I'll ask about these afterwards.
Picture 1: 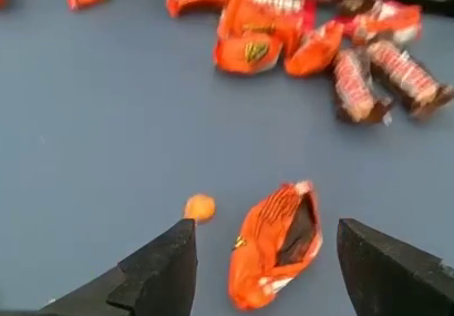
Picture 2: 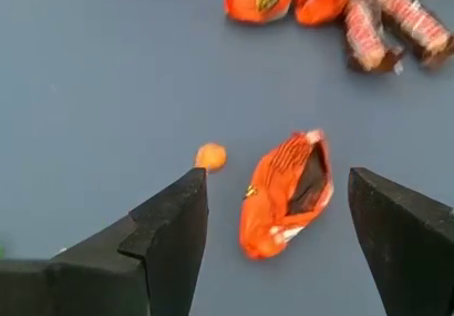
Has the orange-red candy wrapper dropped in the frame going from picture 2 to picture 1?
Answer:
yes
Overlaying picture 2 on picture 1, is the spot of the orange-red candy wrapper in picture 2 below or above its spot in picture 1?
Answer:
above
